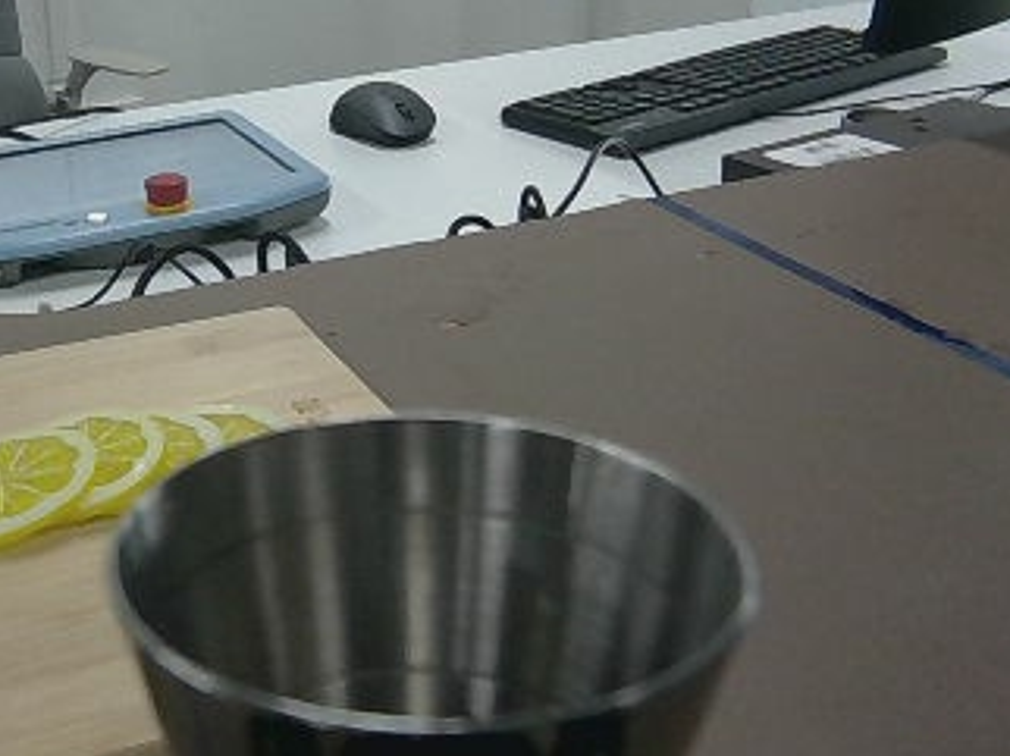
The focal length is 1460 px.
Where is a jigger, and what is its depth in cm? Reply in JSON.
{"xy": [437, 638], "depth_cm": 13.4}
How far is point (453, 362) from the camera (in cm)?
57.4
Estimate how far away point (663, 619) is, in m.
0.118
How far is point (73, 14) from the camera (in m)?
2.585
